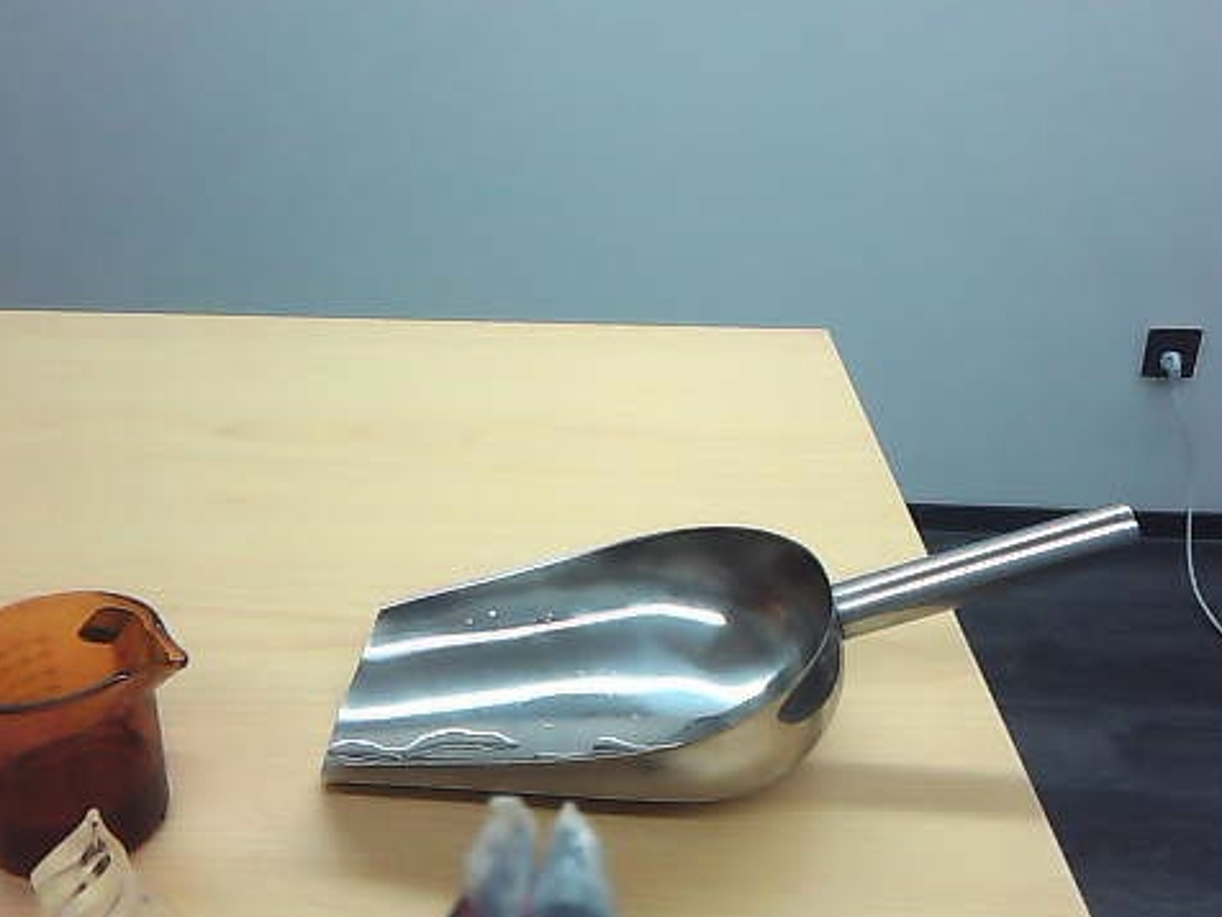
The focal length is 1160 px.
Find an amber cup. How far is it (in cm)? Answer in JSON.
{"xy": [52, 723], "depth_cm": 31.0}
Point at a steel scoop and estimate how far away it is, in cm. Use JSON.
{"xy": [612, 663], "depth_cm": 39.8}
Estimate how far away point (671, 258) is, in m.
1.93
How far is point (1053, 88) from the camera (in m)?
1.86
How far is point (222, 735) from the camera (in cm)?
39.0
